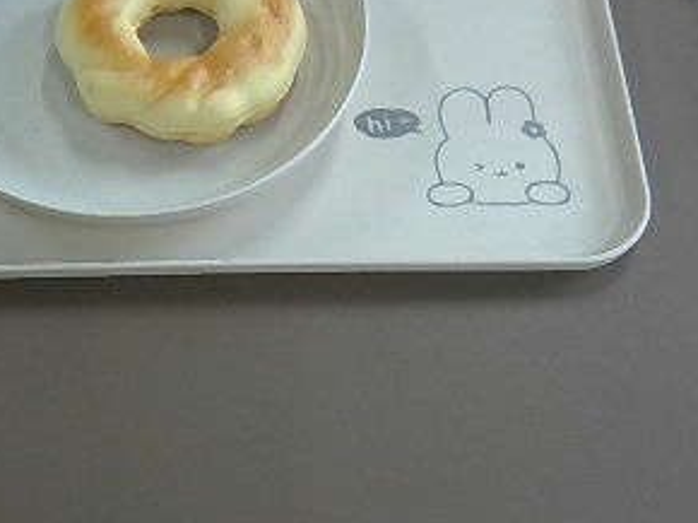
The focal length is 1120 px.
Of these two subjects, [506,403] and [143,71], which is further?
[143,71]

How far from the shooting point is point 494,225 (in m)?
0.465

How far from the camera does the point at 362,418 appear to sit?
41.6 centimetres

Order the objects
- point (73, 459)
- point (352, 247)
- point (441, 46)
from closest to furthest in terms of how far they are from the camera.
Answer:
point (73, 459)
point (352, 247)
point (441, 46)

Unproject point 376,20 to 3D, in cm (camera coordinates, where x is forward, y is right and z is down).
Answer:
(52.0, 1.2, -10.9)

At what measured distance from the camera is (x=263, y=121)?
476mm

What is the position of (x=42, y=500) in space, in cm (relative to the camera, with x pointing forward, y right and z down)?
(39.0, -10.9, 8.5)

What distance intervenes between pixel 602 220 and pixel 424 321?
0.295 feet

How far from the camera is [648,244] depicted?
0.467 m

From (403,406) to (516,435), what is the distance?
0.043 meters

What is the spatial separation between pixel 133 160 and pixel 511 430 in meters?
0.188

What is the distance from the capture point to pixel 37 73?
1.594ft

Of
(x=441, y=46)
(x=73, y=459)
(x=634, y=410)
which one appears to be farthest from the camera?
(x=441, y=46)

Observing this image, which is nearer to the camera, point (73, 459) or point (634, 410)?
point (73, 459)

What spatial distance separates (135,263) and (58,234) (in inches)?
1.47

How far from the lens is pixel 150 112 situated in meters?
0.452

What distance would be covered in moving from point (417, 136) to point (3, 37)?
7.35 inches

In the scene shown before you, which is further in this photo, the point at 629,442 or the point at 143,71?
the point at 143,71

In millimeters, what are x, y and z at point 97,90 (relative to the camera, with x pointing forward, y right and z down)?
(454, -102, -69)

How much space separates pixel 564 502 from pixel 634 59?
21.7 centimetres

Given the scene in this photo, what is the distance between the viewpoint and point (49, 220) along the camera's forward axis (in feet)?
1.466

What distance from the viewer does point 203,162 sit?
46.5 cm

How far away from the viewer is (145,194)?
456mm
